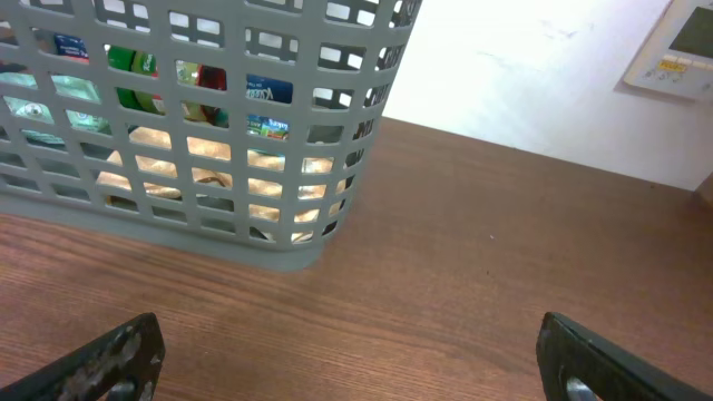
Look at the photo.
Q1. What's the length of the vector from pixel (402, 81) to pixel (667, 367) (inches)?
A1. Roughly 18.4 in.

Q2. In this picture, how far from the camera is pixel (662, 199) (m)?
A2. 0.566 m.

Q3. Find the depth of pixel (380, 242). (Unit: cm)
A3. Roughly 35.9 cm.

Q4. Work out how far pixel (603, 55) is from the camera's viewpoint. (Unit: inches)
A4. 20.2 in, roughly.

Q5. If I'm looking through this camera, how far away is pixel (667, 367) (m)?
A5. The camera is 0.307 m from pixel (667, 367).

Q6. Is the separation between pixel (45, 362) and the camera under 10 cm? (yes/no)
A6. no

